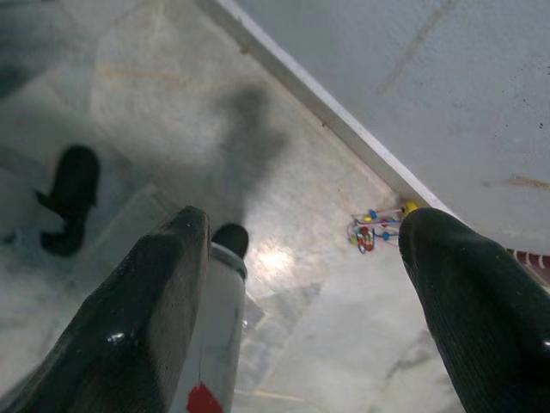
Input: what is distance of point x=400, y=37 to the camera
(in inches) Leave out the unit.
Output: 14.9
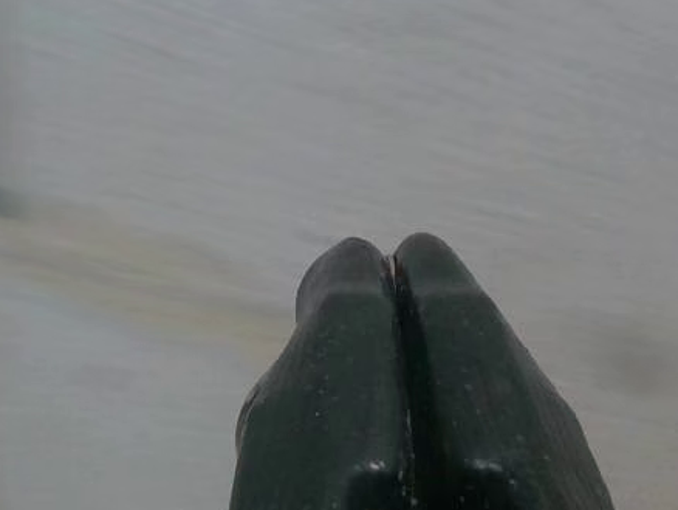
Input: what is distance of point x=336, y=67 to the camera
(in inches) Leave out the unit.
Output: 5.9
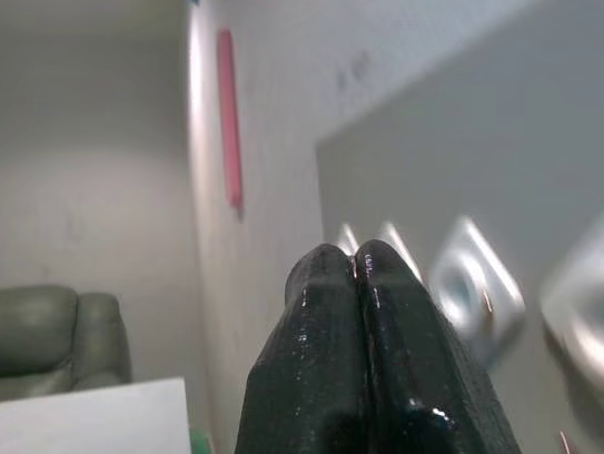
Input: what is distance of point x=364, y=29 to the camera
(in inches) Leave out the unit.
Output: 10.4
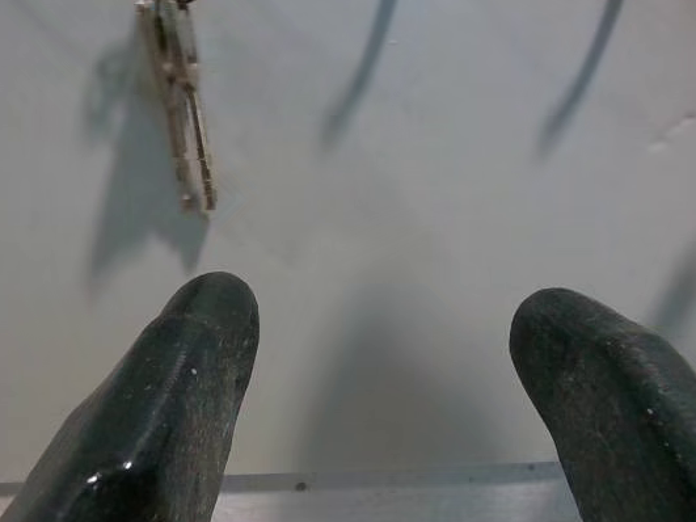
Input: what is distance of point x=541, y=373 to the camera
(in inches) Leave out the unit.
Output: 3.6
